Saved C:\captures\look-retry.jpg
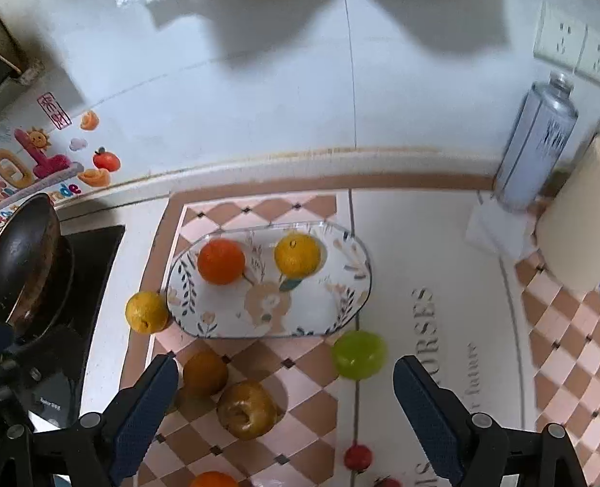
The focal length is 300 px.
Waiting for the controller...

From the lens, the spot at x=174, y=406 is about 0.320 meters away.
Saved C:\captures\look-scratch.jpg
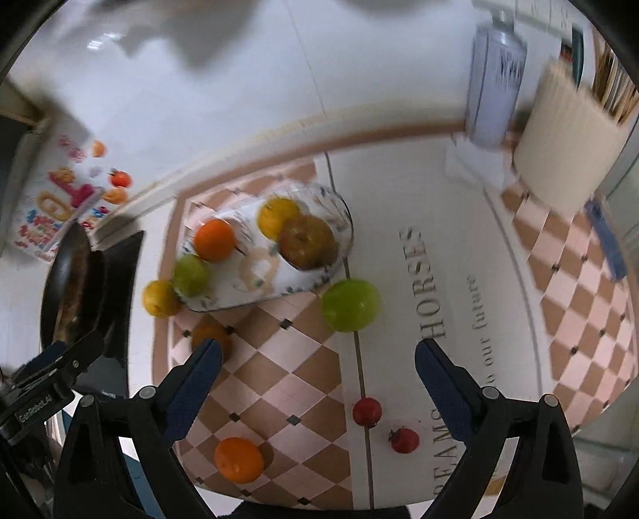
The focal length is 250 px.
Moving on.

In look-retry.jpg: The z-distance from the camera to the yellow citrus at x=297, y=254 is 0.352 meters.
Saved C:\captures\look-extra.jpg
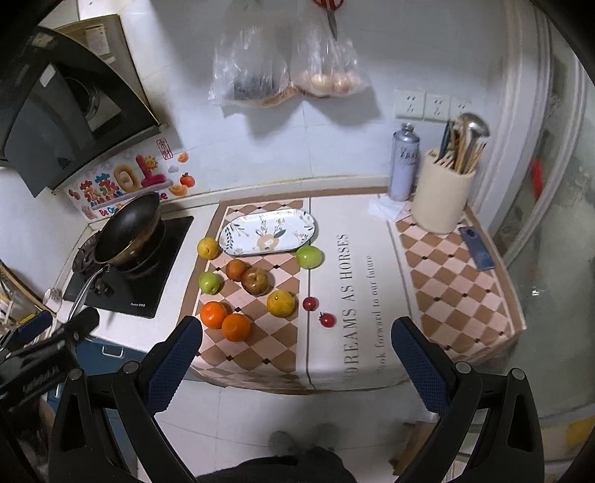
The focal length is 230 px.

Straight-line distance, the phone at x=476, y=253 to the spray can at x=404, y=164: 0.328 meters.
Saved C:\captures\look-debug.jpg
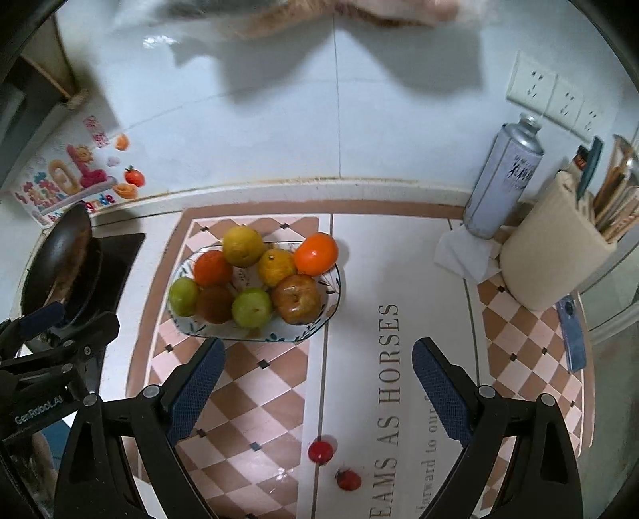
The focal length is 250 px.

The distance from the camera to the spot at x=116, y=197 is 0.452 meters.
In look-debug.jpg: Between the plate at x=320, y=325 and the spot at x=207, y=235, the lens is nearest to the plate at x=320, y=325.
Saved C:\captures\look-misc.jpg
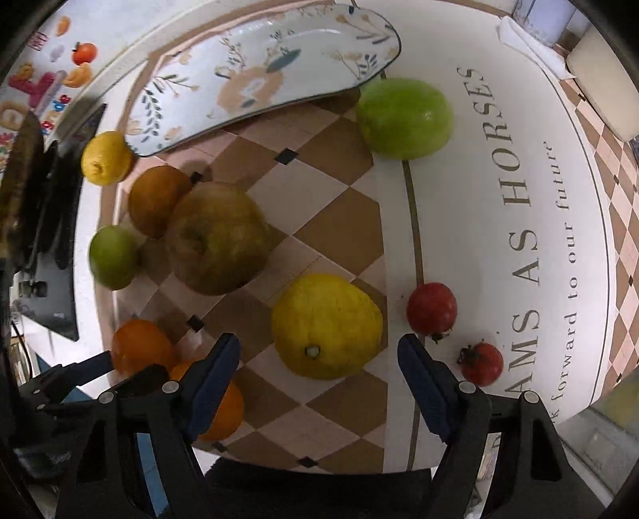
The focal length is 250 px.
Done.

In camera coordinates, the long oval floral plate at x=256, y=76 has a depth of 0.143 meters.
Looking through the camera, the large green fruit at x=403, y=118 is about 0.104 meters away.
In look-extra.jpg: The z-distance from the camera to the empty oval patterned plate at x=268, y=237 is 0.643 meters.
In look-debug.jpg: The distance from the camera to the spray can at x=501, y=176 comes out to 0.279 meters.
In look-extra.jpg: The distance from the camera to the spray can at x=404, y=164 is 0.566 meters.
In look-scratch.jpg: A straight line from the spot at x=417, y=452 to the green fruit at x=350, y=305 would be 0.190 meters long.
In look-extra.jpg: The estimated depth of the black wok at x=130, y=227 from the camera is 0.688 meters.
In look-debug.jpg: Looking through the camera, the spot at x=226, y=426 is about 0.274 meters away.
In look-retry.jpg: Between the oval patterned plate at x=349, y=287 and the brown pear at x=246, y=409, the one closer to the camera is the brown pear.
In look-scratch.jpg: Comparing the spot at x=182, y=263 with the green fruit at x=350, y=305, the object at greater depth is the spot at x=182, y=263.
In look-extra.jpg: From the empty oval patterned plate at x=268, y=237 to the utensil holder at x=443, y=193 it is 0.487 meters.
